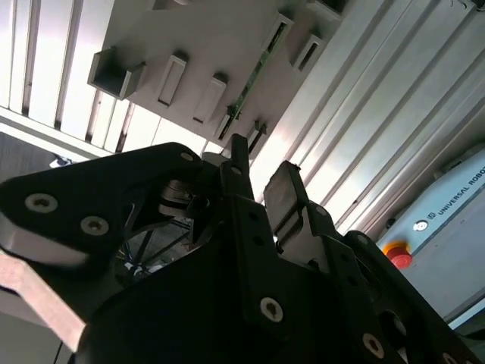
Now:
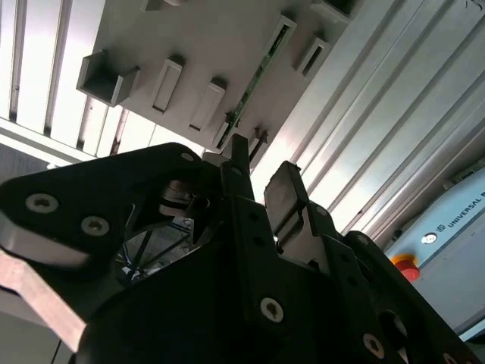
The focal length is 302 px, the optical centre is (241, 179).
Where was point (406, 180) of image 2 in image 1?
[399, 170]
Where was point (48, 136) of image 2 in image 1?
[59, 129]
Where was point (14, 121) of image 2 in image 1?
[27, 115]
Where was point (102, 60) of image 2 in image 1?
[111, 56]
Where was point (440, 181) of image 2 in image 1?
[431, 171]
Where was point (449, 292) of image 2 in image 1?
[440, 278]
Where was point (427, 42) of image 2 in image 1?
[416, 38]
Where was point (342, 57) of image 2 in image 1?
[337, 53]
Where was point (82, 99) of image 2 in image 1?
[92, 94]
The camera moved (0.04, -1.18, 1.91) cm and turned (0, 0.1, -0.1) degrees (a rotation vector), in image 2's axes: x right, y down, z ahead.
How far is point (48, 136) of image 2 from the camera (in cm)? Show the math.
Same point in image 1: (59, 129)
Lens distortion: small
Corrected for the turn = (59, 129) rotated by (0, -0.1, 0.1) degrees = (58, 129)
Disparity in x = 58 - 48 = 10 px
Pixels from centre = 58 - 241 = -183 px
Depth = (focal length · move right - pixels from centre · move ahead) / disparity = (302 · 0.04 - (-183) · 1.91) / 10 = (12.08 - (-349.53)) / 10 = 361.61 / 10 = 36.2 cm
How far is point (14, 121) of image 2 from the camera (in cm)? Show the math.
Same point in image 1: (27, 115)
Lens distortion: small
Corrected for the turn = (27, 115) rotated by (0, -0.1, 0.1) degrees = (26, 115)
Disparity in x = 26 - 14 = 12 px
Pixels from centre = 26 - 241 = -215 px
Depth = (focal length · move right - pixels from centre · move ahead) / disparity = (302 · 0.04 - (-215) · 1.91) / 12 = (12.08 - (-410.65)) / 12 = 422.73 / 12 = 35.2 cm
